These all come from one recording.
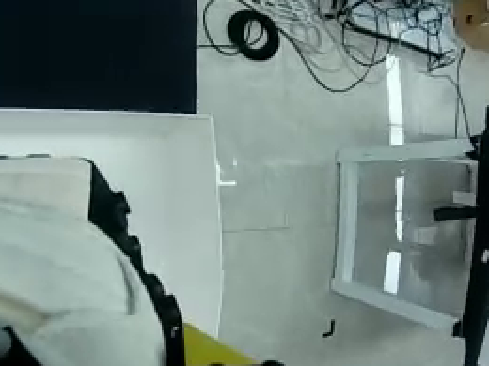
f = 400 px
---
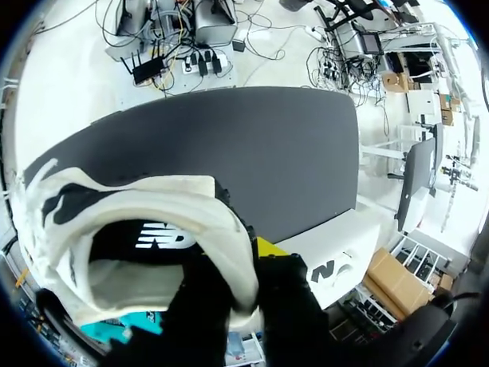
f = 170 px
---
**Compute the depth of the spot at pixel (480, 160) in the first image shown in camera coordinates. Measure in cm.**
roughly 94.2 centimetres

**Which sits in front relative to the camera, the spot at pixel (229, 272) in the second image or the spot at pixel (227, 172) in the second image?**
the spot at pixel (229, 272) in the second image

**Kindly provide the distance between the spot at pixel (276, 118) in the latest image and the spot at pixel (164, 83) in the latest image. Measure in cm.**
roughly 81.1 centimetres

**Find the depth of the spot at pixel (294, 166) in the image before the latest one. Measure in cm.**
roughly 149.0 centimetres

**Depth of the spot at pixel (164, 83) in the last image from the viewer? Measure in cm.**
roughly 77.7 centimetres

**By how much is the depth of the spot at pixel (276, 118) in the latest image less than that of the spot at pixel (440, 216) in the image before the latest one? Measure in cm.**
77.9 centimetres

